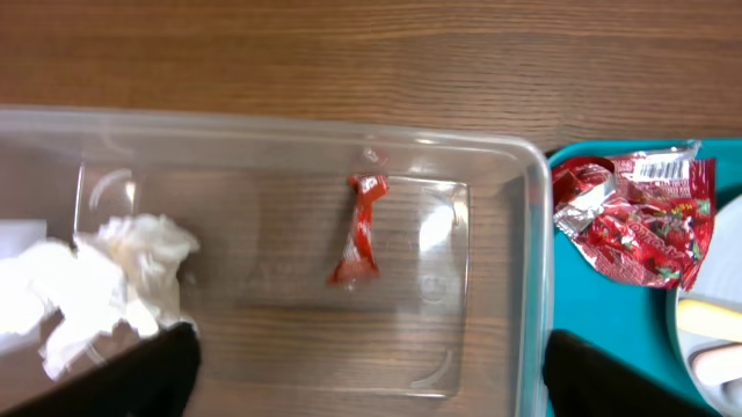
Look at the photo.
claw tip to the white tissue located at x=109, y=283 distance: 20.1 centimetres
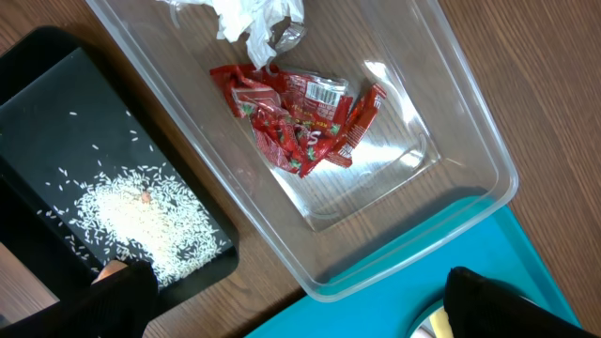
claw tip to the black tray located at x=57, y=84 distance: 32.7 centimetres
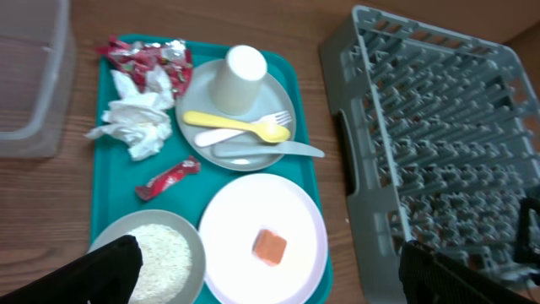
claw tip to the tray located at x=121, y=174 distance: 31.3 centimetres
